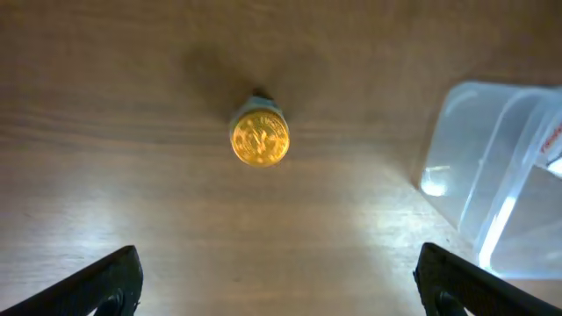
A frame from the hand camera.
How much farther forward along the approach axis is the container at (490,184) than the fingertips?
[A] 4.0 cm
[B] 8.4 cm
[B] 8.4 cm
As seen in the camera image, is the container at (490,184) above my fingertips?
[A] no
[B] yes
[B] yes
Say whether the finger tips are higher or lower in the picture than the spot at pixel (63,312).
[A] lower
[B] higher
[B] higher
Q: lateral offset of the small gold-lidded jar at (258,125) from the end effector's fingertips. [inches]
left 0.6 in
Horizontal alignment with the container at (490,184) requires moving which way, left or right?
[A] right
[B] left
[A] right
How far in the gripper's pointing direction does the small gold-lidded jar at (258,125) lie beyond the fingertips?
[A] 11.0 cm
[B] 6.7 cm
[A] 11.0 cm
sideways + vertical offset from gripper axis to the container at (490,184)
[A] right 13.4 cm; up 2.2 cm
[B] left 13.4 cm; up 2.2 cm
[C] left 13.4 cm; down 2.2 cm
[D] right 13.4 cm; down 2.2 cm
[D] right 13.4 cm; down 2.2 cm
